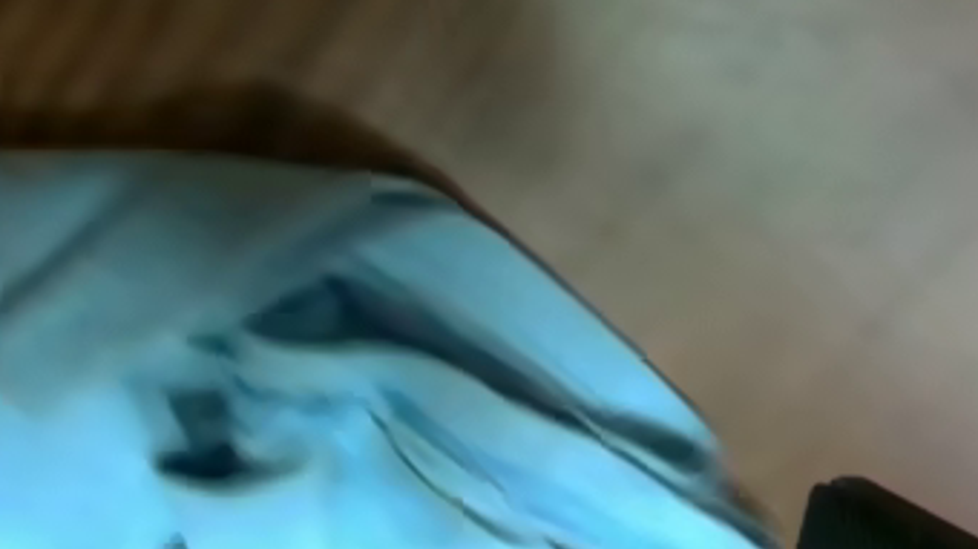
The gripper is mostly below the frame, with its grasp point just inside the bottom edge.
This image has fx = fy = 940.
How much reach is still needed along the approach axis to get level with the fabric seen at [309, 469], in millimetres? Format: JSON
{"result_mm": 36}
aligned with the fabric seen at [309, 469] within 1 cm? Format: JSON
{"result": false}
